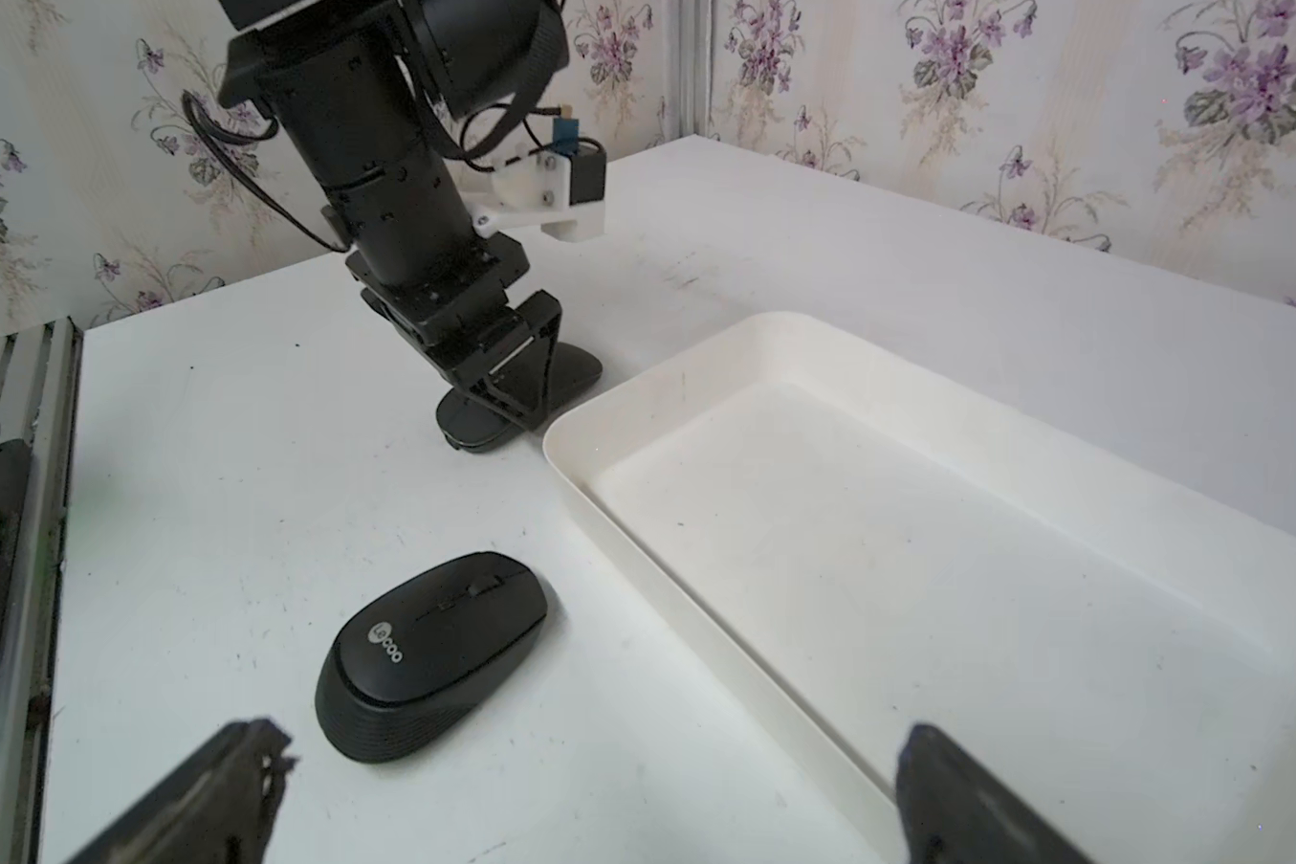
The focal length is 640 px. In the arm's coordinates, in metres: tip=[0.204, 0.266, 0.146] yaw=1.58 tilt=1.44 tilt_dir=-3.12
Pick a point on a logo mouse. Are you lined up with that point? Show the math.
Logo mouse: at (437, 655)
Where the gripper would land if it went straight down: below the picture
Error right in the picture ~ -0.065 m
Error up in the picture ~ 0.107 m
Picture right, in the arm's axes = (cos(yaw), sin(yaw)) = (cos(1.58), sin(1.58)) = (-0.009, 1.000)
Picture up, in the arm's axes = (-sin(yaw), cos(yaw)) = (-1.000, -0.009)
Move = error right * picture right + error up * picture up = -0.065 * (-0.009, 1.000) + 0.107 * (-1.000, -0.009) = (-0.106, -0.066) m
New position = tip + move = (0.204, 0.266) + (-0.106, -0.066) = (0.098, 0.200) m
Length of the move = sqrt((-0.106)**2 + (-0.066)**2) = 0.125 m
Lined up (within 0.02 m)? 0.125 >= 0.02, so no
